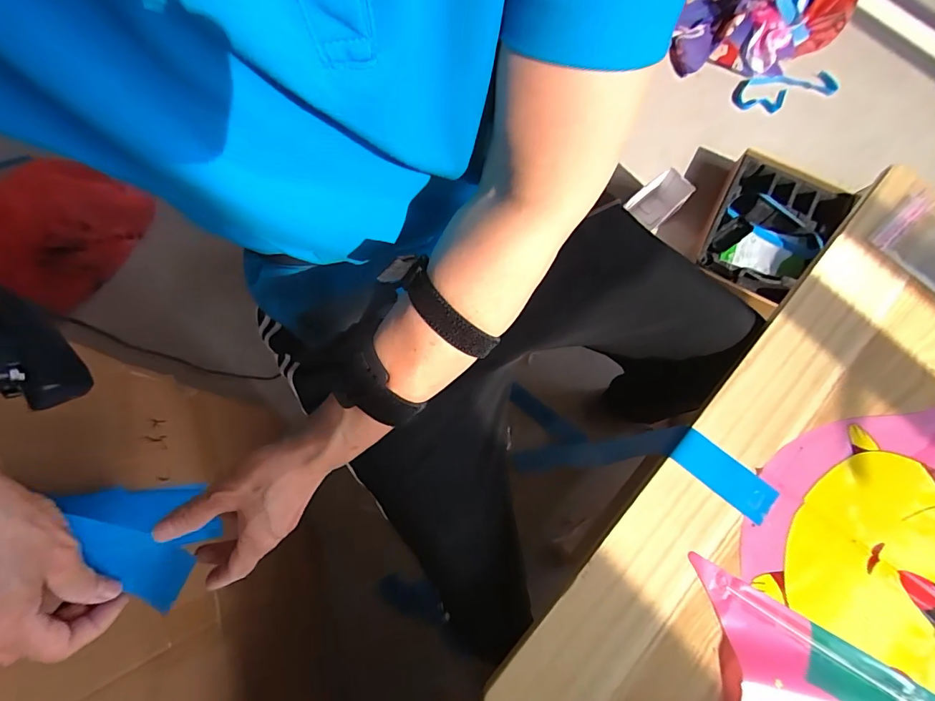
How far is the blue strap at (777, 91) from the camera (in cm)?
119.7
